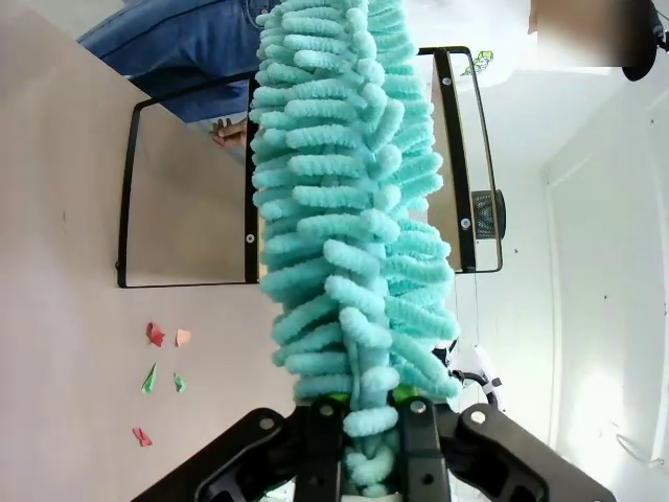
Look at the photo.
The range from the camera to the teal fluffy duster located at [350, 200] is 11.2cm.
Between pixel [192, 441] and pixel [28, 309], the nearer to the camera turns out to be pixel [28, 309].
Looking through the camera, pixel [104, 197] is about 32.8cm away.
The range from the camera to pixel [604, 127] is 208.7cm.
Relative to the camera, pixel [619, 250] sits at a depth of 207.8cm.
